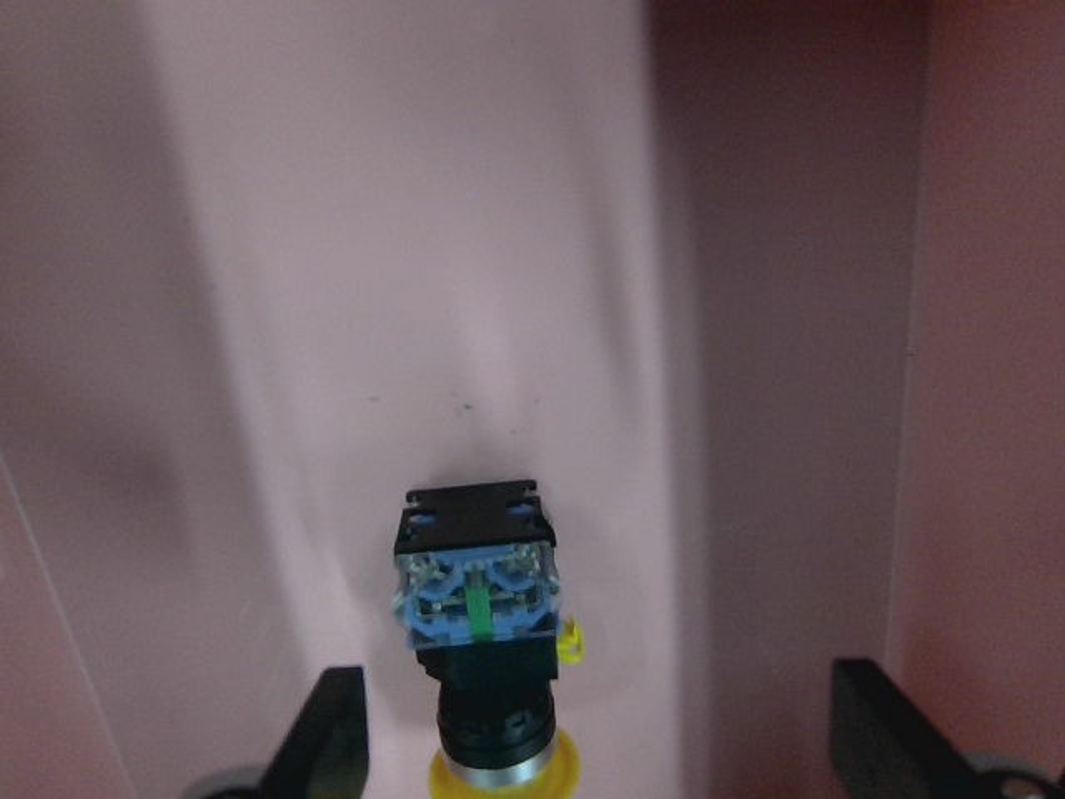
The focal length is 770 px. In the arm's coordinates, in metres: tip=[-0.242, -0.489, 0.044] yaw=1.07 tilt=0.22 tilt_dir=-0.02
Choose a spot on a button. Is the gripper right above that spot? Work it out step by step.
Button: pixel (480, 650)
Spot straight below the gripper: (566, 578)
Error right in the image ~ -0.022 m
Error up in the image ~ 0.001 m
Image right, in the arm's axes = (cos(yaw), sin(yaw)) = (cos(1.07), sin(1.07)) = (0.480, 0.877)
Image up, in the arm's axes = (-sin(yaw), cos(yaw)) = (-0.877, 0.480)
Move = error right * image right + error up * image up = -0.022 * (0.480, 0.877) + 0.001 * (-0.877, 0.480) = (-0.011, -0.019) m
Target = tip + move = (-0.242, -0.489) + (-0.011, -0.019) = (-0.253, -0.508) m
Length of the move = sqrt((-0.011)**2 + (-0.019)**2) = 0.022 m
Lined up (within 0.02 m)? 0.022 >= 0.02, so no
